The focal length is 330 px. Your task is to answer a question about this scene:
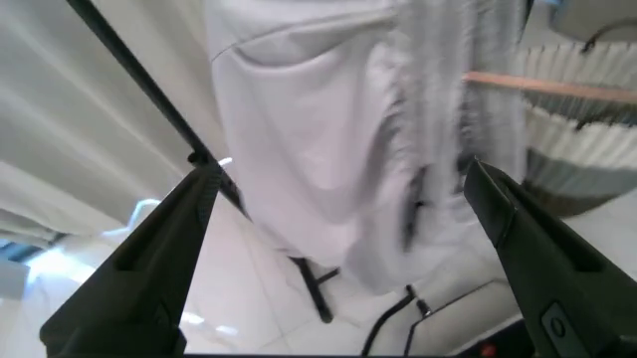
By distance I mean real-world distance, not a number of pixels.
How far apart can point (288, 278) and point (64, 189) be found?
2.992 ft

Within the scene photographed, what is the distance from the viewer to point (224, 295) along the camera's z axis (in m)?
1.225

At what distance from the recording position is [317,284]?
1160 mm

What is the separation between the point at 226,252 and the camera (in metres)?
1.321

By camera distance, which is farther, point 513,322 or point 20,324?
point 20,324

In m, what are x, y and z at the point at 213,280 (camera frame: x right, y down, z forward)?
(-0.408, 0.396, 1.267)

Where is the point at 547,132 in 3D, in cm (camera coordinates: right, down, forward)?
(58.2, -12.1, 80.6)

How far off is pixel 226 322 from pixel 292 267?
0.307 meters

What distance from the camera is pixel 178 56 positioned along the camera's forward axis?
1.074 m

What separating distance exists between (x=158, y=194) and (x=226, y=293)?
0.604 meters

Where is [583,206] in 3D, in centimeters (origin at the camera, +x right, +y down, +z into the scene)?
(83.3, 8.0, 99.8)

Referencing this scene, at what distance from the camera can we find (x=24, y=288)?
4.640ft

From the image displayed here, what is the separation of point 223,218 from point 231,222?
4.8 cm

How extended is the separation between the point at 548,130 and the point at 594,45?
303 millimetres

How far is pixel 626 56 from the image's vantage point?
2.851 ft

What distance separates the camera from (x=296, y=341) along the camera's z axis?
3.558 feet

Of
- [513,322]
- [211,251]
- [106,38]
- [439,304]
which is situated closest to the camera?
[106,38]

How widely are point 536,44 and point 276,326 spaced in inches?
68.44

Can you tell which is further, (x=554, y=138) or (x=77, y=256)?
(x=77, y=256)

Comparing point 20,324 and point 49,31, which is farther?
point 20,324

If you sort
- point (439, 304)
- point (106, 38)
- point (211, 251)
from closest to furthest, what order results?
point (106, 38)
point (439, 304)
point (211, 251)

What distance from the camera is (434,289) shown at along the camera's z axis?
42.28 inches

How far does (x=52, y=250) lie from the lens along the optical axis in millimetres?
1503
